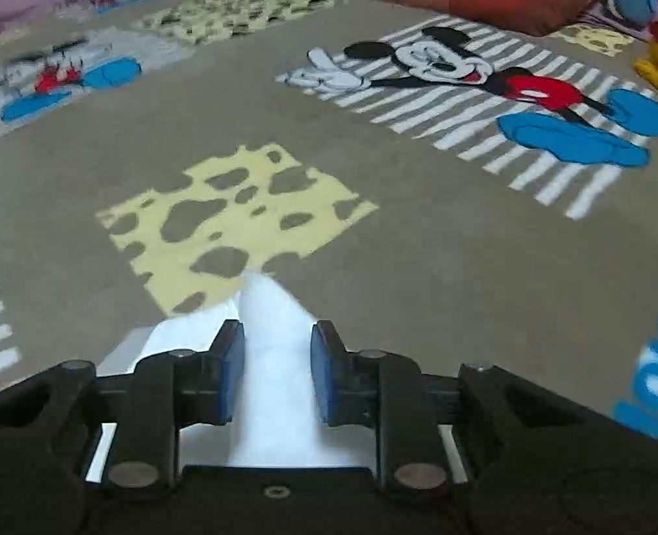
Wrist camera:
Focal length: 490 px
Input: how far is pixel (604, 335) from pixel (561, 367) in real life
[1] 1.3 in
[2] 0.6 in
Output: [1] 1.3 in
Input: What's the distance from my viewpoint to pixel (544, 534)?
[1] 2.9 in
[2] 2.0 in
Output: [2] 2.0 in
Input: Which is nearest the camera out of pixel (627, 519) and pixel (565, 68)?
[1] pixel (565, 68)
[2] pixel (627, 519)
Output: [2] pixel (627, 519)
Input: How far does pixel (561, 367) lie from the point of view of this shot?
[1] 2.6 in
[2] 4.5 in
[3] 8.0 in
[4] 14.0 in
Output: [3] 8.0 in
